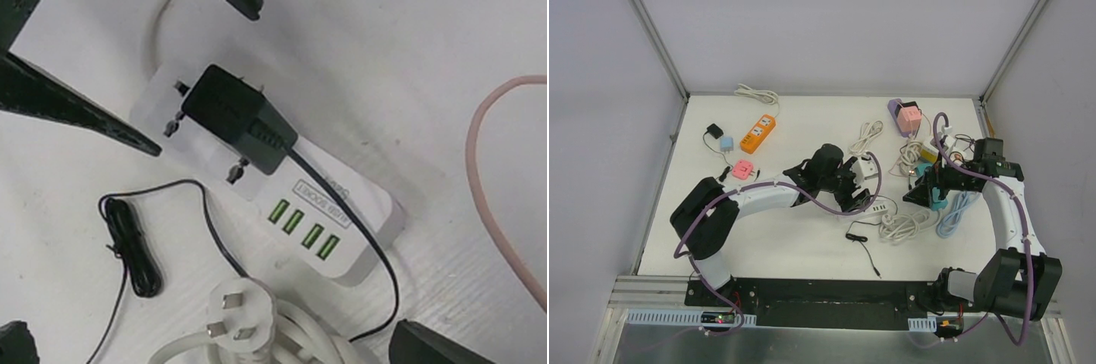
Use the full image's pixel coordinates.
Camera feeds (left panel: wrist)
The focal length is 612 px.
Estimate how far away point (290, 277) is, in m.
0.322
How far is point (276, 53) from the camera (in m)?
0.346
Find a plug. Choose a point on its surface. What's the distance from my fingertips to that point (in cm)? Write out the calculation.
Where the fingertips would meet: at (215, 334), depth: about 14.9 cm
Plug: at (239, 114), depth: about 26.2 cm
Forward = object depth - fingertip depth = 26.2 - 14.9 = 11.3 cm
Right of the fingertips: about 1.0 cm
Down from the fingertips: about -8.1 cm
Distance = sqrt(forward^2 + right^2 + down^2) = sqrt(11.3^2 + 1.0^2 + (-8.1)^2) = 13.9 cm
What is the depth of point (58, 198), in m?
0.399
